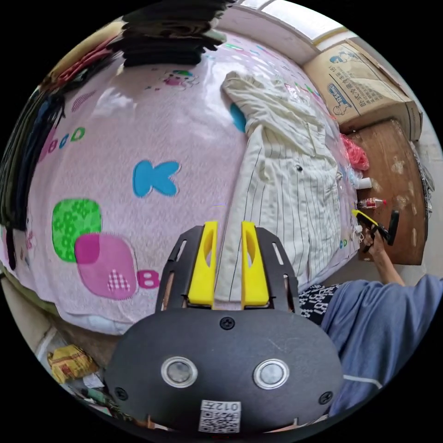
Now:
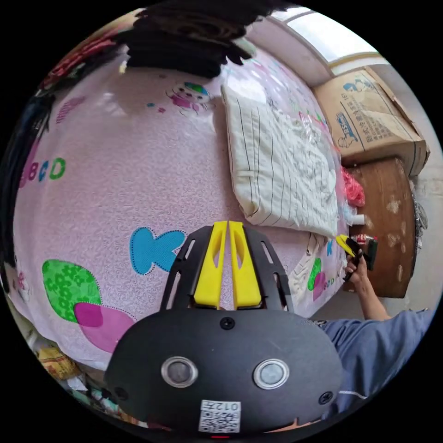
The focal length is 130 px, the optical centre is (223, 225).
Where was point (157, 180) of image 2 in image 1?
[156, 129]
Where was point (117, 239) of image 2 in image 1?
[122, 171]
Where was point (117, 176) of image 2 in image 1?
[126, 131]
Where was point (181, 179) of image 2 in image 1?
[175, 127]
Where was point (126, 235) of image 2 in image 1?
[130, 167]
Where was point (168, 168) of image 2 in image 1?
[164, 121]
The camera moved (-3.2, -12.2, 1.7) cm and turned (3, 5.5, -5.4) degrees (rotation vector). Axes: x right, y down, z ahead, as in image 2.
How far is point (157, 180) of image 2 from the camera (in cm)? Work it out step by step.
Match in image 1: (156, 129)
Lens distortion: too large to triangulate
Estimated depth ≈ 17.2 cm
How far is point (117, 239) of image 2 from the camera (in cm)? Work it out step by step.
Match in image 1: (122, 171)
Lens distortion: too large to triangulate
Estimated depth ≈ 14.6 cm
